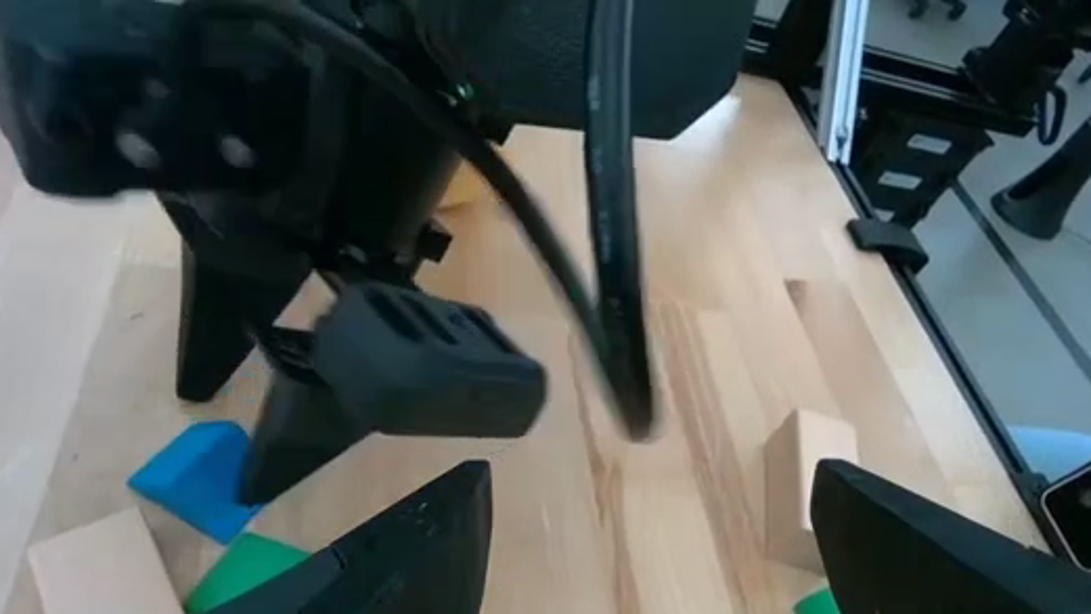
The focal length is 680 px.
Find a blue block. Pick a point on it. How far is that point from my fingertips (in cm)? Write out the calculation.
Where the fingertips would meet: at (650, 502), depth ≈ 11.0 cm
Blue block: at (185, 480), depth ≈ 21.4 cm
Ahead = object depth - fingertip depth = 21.4 - 11.0 = 10.4 cm
Right of the fingertips ≈ -13.8 cm
Down from the fingertips ≈ 1.2 cm
Total distance = √(ahead² + right² + down²) = √(10.4² + (-13.8)² + 1.2²) = 17.3 cm
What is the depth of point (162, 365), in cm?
24.9
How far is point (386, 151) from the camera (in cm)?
17.5
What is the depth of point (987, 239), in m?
2.28
